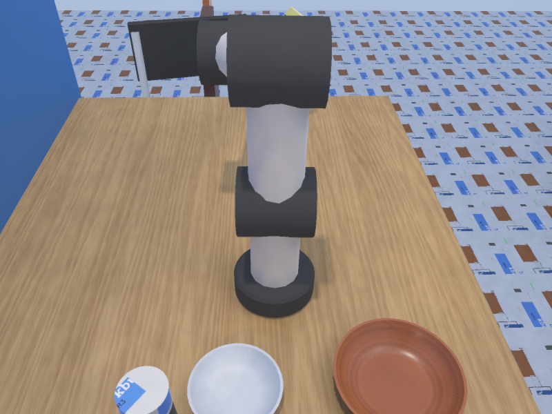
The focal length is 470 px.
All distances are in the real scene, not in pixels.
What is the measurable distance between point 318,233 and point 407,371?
0.242 metres

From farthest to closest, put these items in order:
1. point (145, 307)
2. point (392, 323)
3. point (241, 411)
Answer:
point (145, 307) > point (392, 323) > point (241, 411)

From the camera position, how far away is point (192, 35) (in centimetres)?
167.3

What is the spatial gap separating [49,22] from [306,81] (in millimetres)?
696

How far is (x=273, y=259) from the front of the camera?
0.541m

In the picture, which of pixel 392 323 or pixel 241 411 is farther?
pixel 392 323

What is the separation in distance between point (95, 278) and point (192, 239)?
14.1 cm

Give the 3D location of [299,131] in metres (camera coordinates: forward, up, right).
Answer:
(0.438, 0.071, 0.022)

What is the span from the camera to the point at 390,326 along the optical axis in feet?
1.801

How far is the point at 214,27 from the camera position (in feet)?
1.852

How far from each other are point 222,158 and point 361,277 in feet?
1.151

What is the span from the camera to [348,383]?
0.505 m

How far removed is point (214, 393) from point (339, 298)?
199 millimetres

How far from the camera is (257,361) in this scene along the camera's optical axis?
52.3 centimetres

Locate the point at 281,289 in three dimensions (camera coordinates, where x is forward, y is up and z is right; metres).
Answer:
(0.572, -0.101, 0.006)

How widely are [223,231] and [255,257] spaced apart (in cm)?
15.7

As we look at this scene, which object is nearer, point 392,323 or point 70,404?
point 70,404

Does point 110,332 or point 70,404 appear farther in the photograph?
point 110,332

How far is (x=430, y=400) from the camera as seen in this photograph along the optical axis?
50.0 cm

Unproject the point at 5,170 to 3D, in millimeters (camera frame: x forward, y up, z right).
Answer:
(706, 55, -408)

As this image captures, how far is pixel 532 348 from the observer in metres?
1.630

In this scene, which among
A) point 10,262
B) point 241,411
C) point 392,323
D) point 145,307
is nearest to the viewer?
point 241,411

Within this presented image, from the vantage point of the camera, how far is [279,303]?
561 millimetres
